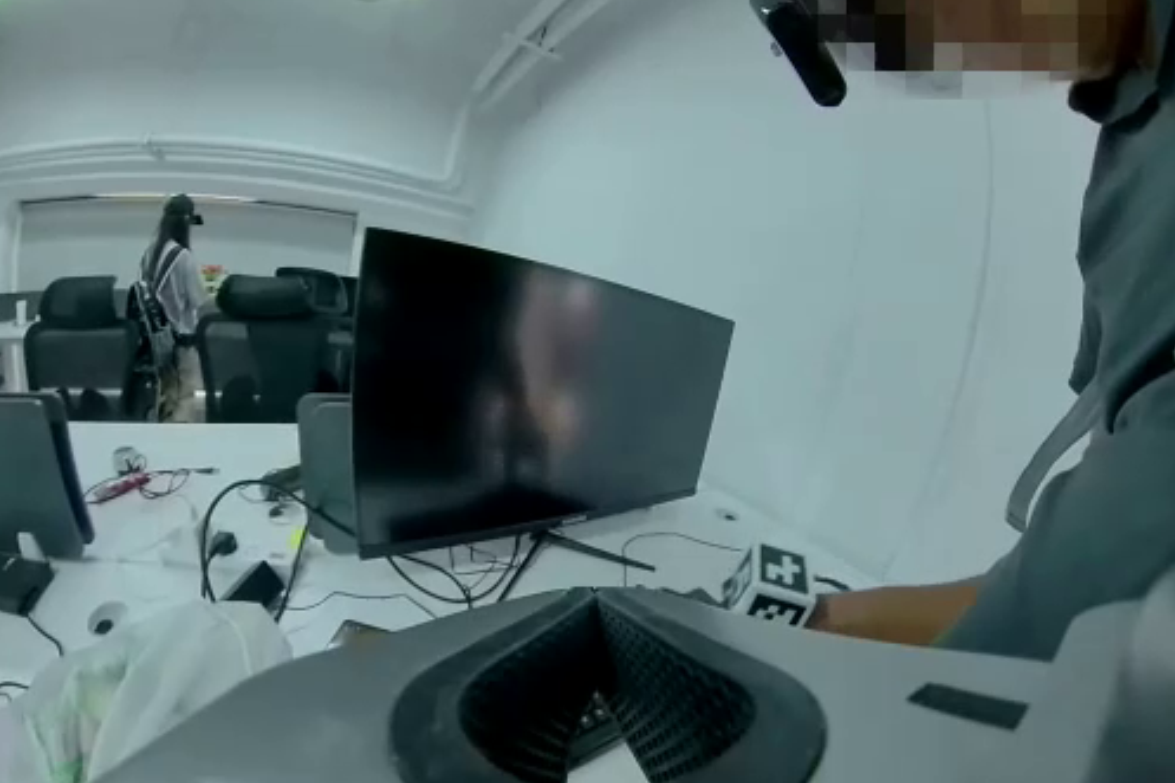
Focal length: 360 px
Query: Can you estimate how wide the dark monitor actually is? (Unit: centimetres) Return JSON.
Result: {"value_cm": 36.1}
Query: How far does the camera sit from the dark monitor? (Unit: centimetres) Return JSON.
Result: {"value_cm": 44.2}
